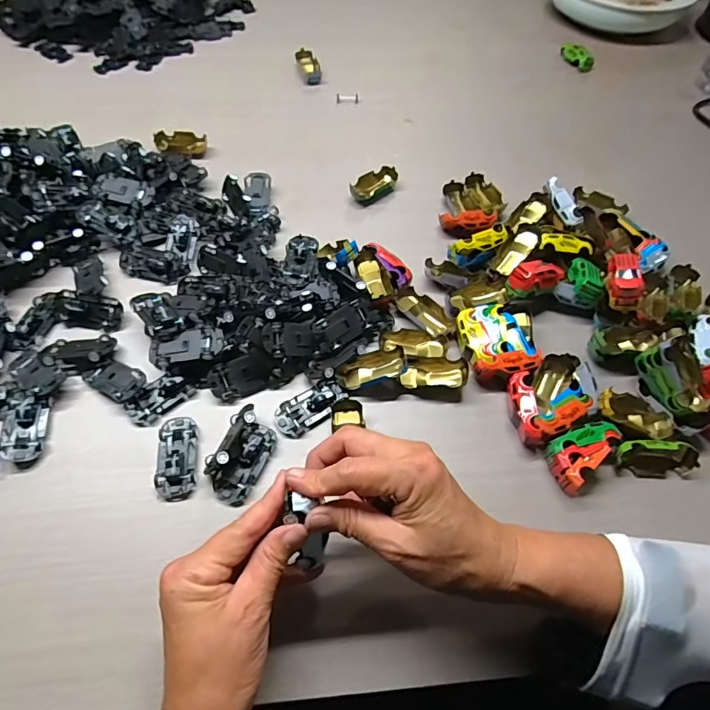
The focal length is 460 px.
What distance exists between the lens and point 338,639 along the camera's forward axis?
12.68 inches

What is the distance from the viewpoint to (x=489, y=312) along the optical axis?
445 millimetres

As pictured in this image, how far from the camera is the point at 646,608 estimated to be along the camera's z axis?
0.267 m

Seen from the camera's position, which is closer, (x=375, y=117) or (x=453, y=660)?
(x=453, y=660)

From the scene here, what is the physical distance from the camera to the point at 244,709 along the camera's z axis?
237 mm

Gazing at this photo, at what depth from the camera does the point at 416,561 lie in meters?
0.258

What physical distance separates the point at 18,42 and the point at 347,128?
525mm

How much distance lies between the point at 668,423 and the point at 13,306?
1.995 ft

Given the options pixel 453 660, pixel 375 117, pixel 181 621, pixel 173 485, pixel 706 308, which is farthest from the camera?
pixel 375 117

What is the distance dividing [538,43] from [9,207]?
79.2 centimetres

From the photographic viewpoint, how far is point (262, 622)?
25.2cm

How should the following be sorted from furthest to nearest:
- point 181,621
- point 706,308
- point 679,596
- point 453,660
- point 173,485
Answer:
point 706,308, point 173,485, point 453,660, point 679,596, point 181,621

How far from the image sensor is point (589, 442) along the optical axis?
1.252ft

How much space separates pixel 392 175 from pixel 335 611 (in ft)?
1.541

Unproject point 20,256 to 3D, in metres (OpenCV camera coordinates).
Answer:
(-0.323, -0.095, 0.445)

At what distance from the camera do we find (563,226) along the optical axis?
533mm

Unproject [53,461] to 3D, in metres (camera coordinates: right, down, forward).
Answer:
(-0.244, 0.087, 0.374)

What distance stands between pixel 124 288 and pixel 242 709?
15.18 inches

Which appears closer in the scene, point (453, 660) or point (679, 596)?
point (679, 596)

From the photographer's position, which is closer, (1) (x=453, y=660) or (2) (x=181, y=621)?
(2) (x=181, y=621)

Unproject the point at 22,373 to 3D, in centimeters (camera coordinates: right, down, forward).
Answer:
(-29.3, 1.6, 40.6)

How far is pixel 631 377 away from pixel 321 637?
1.161ft

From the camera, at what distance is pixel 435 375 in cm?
43.9
